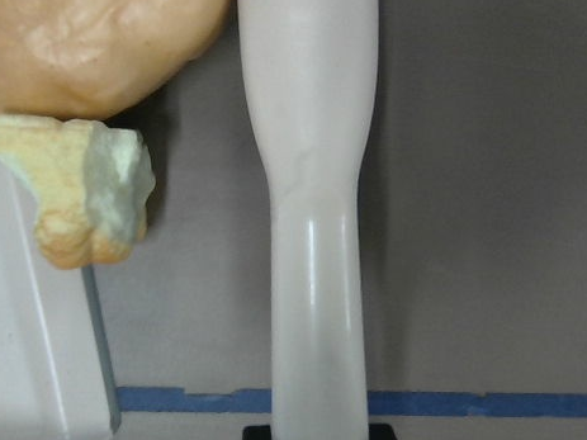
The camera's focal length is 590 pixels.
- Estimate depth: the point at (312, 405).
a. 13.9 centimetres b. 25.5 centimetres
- a. 13.9 centimetres
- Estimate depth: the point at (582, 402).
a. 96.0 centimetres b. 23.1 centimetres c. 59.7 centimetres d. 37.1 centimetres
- b. 23.1 centimetres
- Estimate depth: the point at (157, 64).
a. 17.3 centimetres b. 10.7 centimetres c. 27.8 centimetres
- a. 17.3 centimetres
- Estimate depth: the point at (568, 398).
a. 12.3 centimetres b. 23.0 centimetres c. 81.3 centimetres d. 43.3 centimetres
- b. 23.0 centimetres
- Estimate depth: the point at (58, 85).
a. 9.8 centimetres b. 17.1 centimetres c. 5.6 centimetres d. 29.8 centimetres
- b. 17.1 centimetres
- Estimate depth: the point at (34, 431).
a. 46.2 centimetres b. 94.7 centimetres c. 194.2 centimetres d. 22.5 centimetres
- d. 22.5 centimetres
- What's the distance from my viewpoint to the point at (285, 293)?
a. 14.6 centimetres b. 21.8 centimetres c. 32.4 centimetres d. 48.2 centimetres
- a. 14.6 centimetres
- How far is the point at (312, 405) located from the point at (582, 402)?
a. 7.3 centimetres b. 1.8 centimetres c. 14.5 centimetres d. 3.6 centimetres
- c. 14.5 centimetres
